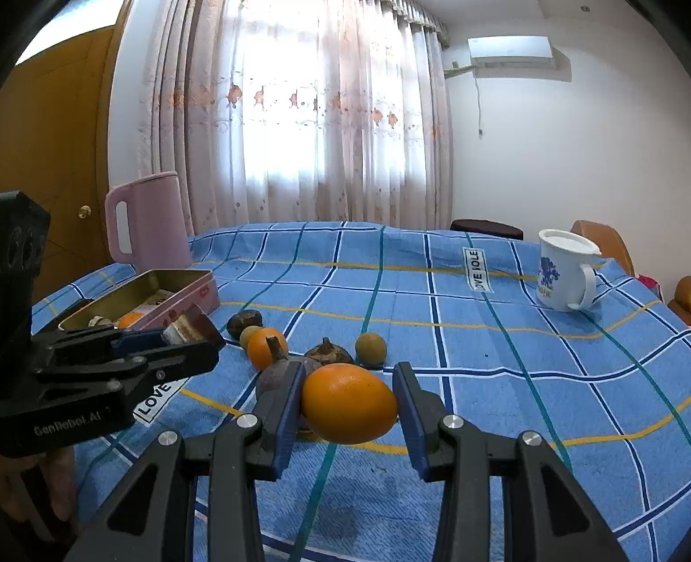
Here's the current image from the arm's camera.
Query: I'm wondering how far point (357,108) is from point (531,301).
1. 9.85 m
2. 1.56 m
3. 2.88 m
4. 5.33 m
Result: 2
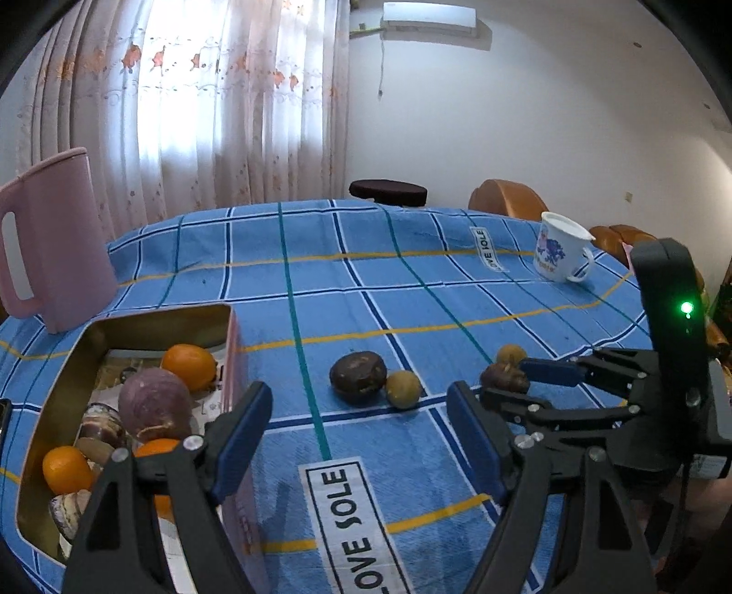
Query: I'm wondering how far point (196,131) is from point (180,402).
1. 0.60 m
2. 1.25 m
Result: 2
